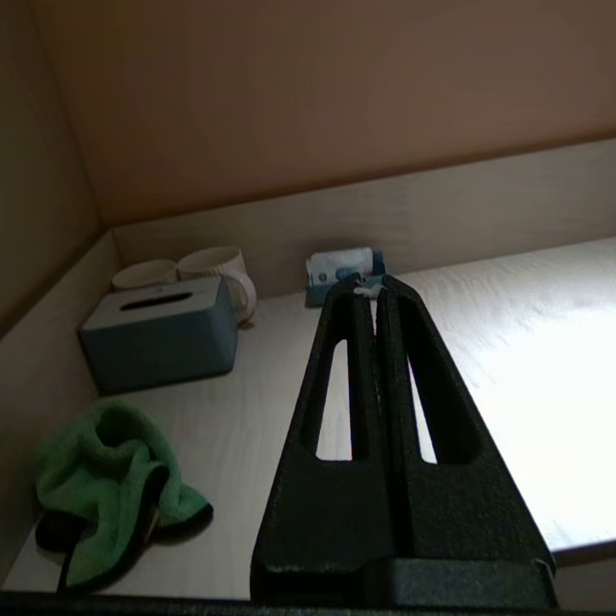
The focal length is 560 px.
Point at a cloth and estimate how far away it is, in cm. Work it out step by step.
Position in the image: (109, 478)
Edge pixels: (35, 536), (172, 448)
Apparent span = √((172 - 35)² + (536 - 448)²) = 163 px
Actual span ≈ 13.7 cm
Depth = focal length · actual span / apparent span = 560 · 13.7 / 163 = 47.1 cm
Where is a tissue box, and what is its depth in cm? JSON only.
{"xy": [160, 334], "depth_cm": 62.9}
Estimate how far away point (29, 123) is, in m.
0.62
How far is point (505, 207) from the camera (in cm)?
81.6
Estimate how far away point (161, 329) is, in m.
0.63
